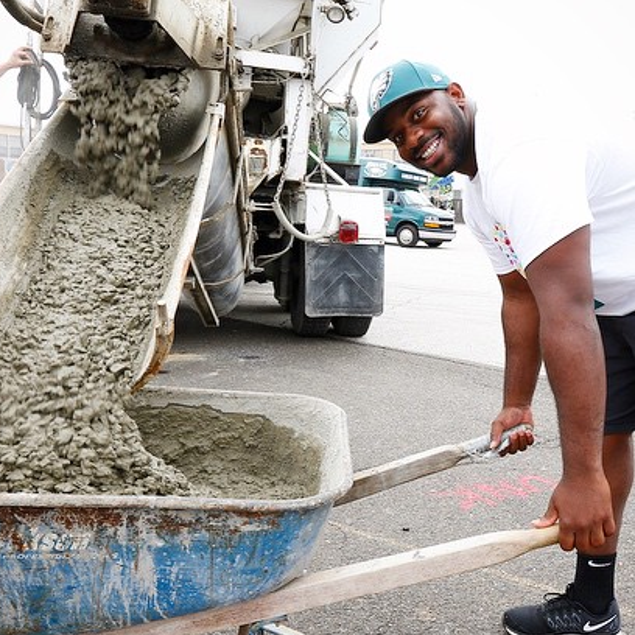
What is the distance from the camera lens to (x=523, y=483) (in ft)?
12.2

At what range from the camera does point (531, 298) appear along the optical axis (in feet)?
7.79

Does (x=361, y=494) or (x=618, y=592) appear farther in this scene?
(x=618, y=592)

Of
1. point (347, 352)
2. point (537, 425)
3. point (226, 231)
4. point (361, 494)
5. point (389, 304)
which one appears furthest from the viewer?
point (389, 304)

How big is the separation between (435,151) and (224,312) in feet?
11.4

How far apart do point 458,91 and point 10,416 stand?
1.37 meters

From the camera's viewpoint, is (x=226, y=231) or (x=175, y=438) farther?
(x=226, y=231)

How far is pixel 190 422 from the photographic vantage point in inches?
98.5

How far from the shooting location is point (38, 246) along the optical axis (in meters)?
2.68

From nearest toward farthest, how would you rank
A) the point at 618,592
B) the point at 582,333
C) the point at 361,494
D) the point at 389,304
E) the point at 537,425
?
the point at 582,333, the point at 361,494, the point at 618,592, the point at 537,425, the point at 389,304

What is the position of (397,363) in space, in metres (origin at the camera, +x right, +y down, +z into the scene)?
(0.61, 0.35, 6.19)

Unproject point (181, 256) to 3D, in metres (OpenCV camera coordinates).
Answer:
(-0.38, -0.17, 2.24)

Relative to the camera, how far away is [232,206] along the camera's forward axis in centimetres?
379

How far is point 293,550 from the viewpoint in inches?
66.1

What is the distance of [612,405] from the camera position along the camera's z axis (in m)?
2.23

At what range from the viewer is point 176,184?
3005 mm

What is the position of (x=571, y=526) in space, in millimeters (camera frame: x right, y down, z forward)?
(543, 446, 1729)

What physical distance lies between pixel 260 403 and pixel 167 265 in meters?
0.54

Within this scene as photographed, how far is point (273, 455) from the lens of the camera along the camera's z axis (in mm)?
2484

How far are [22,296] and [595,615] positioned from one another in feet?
6.57

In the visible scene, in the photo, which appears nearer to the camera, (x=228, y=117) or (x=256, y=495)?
(x=256, y=495)

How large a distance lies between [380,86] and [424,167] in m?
0.23

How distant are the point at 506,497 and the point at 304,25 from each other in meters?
3.51
